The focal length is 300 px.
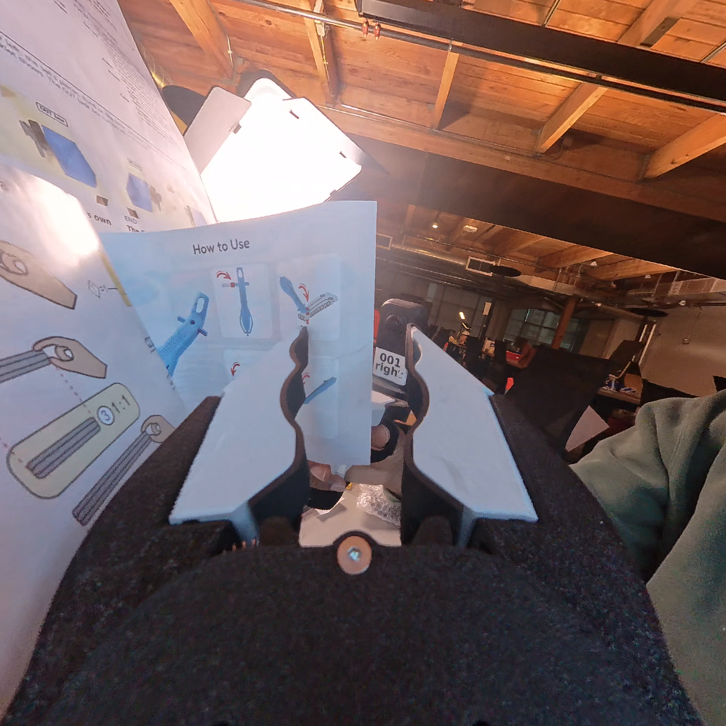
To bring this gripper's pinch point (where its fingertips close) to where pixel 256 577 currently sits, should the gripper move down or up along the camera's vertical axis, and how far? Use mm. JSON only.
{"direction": "down", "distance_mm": 49}

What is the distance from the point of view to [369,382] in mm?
147

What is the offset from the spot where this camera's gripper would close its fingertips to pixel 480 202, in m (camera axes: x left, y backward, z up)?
(-1.454, -3.620, 1.978)

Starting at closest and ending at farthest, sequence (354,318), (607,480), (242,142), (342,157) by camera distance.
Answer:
1. (354,318)
2. (607,480)
3. (242,142)
4. (342,157)

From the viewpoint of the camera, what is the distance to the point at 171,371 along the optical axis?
169mm

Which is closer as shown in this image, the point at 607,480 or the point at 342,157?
the point at 607,480

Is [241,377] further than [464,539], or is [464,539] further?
[241,377]

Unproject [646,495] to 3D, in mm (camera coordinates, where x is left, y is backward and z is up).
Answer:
(-326, -350, -153)

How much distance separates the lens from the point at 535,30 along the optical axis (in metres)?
2.063

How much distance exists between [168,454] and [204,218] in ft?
1.082

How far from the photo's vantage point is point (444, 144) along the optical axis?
357.7 centimetres

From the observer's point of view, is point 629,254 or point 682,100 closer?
point 682,100

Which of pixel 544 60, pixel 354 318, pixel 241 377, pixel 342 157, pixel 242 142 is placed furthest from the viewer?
pixel 544 60

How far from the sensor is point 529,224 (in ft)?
12.708

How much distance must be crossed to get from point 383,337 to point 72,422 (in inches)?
9.28

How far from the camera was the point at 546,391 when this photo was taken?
1.351 m

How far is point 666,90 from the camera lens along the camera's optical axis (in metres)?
2.196

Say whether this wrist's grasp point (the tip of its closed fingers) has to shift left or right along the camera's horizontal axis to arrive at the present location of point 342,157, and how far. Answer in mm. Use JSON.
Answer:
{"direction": "left", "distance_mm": 34}

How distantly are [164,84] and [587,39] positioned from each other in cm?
378.8

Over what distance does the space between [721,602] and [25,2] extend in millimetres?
683

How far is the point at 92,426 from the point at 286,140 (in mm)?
498

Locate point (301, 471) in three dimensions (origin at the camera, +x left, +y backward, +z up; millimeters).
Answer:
(15, -72, -26)

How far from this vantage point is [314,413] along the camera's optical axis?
0.156m

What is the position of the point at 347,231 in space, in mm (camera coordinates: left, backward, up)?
(7, -132, 57)

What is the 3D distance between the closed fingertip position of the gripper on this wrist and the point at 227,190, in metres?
0.524

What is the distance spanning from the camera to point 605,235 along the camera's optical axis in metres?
3.807

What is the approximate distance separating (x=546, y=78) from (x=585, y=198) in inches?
55.40
